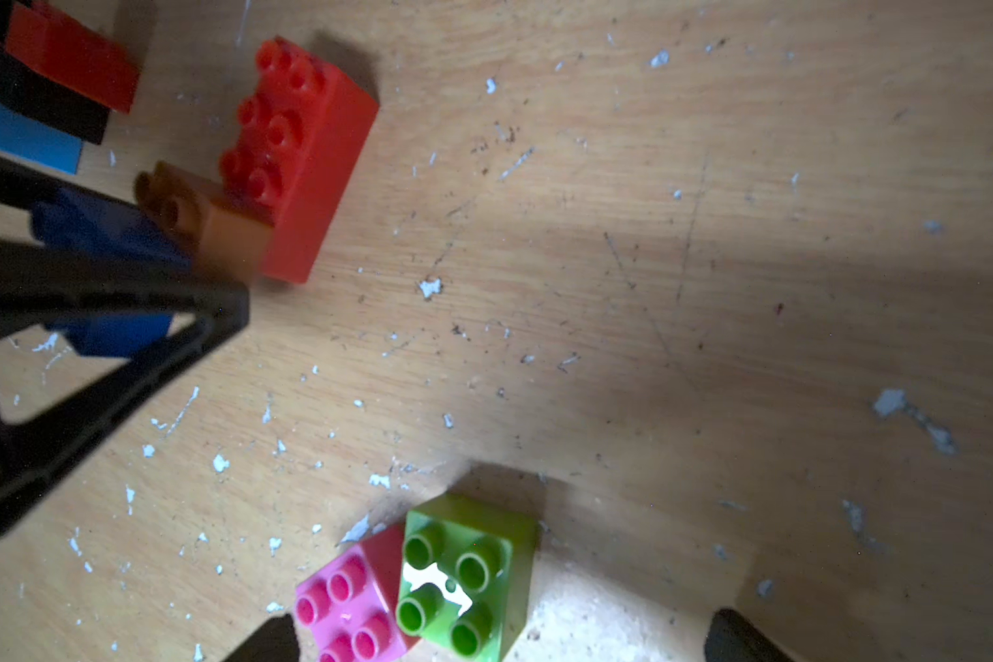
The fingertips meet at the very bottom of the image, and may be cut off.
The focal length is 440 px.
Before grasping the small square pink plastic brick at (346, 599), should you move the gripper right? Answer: no
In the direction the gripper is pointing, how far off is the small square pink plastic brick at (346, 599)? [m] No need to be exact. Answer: 0.02 m
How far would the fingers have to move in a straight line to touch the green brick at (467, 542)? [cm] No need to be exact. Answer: 2 cm
